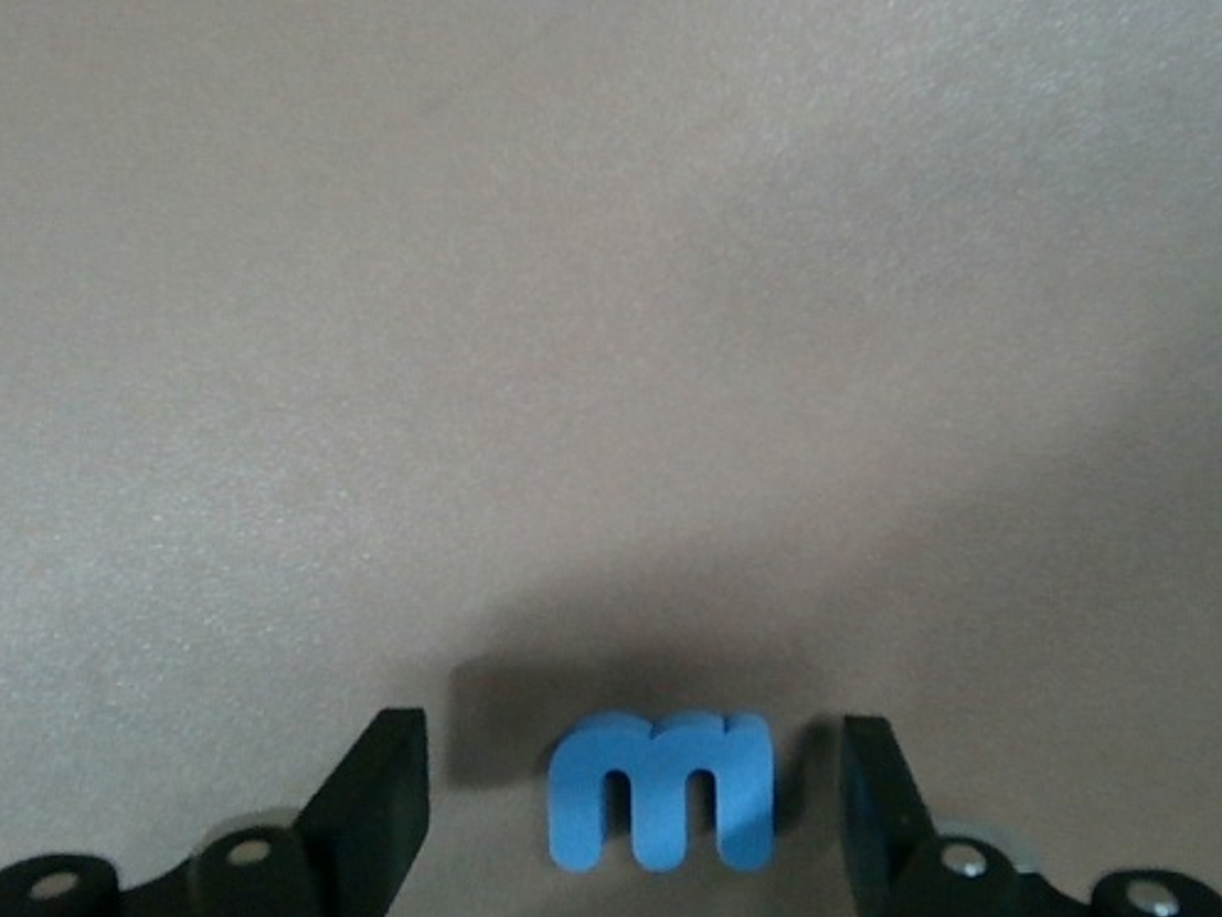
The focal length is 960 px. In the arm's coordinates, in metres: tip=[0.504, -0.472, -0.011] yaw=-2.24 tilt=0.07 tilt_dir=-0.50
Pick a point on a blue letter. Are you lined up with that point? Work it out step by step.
Blue letter: at (663, 790)
Spot straight below the gripper: (632, 780)
Offset right in the image ≈ 0.005 m
Offset up in the image ≈ 0.004 m
Image right, in the arm's axes = (cos(yaw), sin(yaw)) = (cos(-2.24), sin(-2.24)) = (-0.620, -0.784)
Image up, in the arm's axes = (-sin(yaw), cos(yaw)) = (0.784, -0.620)
Move = offset right × image right + offset up × image up = 0.005 × (-0.620, -0.784) + 0.004 × (0.784, -0.620) = (0.000, -0.006) m
Target = tip + move = (0.504, -0.472) + (0.000, -0.006) = (0.504, -0.478) m
Length of the move = √(0.000² + (-0.006)²) = 0.006 m
Lined up (within 0.02 m)? 0.006 < 0.02, so yes
